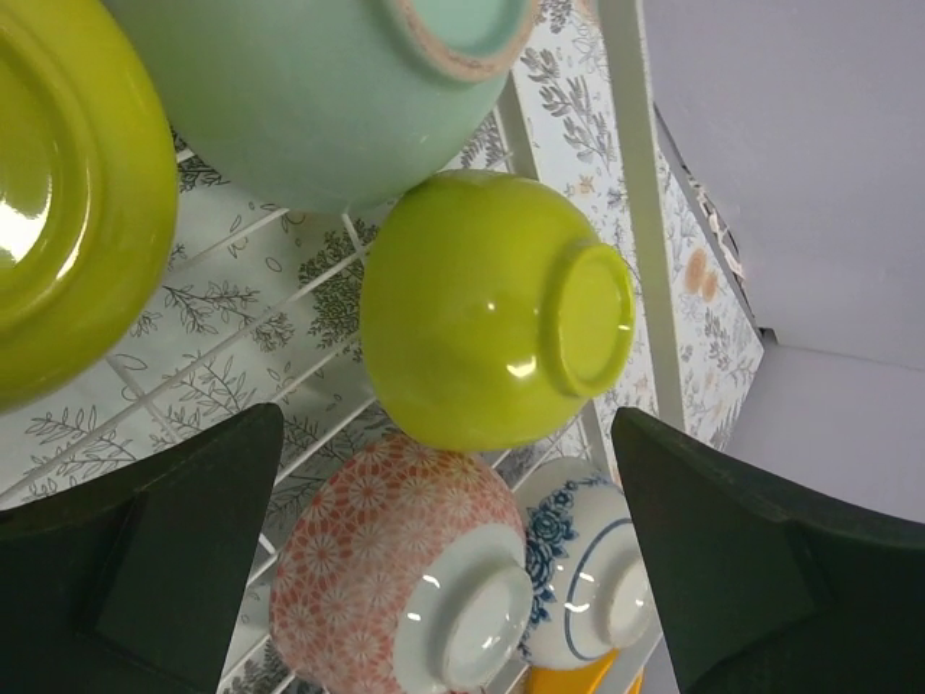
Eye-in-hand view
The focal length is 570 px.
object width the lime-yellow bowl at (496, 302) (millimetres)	99
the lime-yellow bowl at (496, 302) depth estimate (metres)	0.17
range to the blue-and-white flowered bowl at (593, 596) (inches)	11
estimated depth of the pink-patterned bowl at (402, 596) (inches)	7
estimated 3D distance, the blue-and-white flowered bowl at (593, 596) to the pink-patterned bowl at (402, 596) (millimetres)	125
